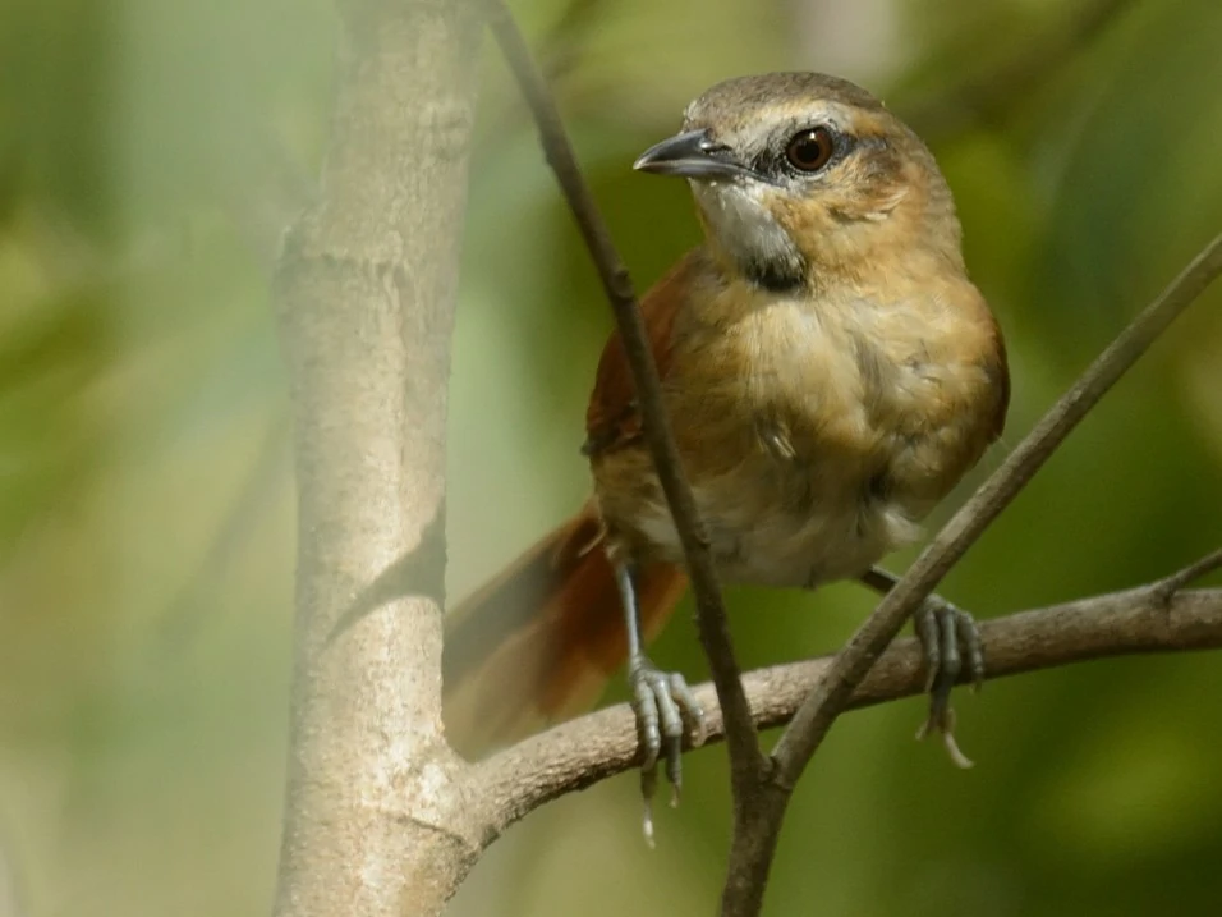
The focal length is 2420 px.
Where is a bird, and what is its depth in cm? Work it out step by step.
Location: (756, 415)
Opposite edges: (474, 752), (919, 138)
Size in pixels = sqrt((919 - 474)^2 + (752 - 138)^2) = 758 px
Real size: about 11.5 cm
Distance = focal length * real size / size in pixels = 2420 * 11.5 / 758 = 36.7 cm
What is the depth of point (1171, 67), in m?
0.287
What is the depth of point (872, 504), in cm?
36.8
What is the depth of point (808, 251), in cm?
36.5
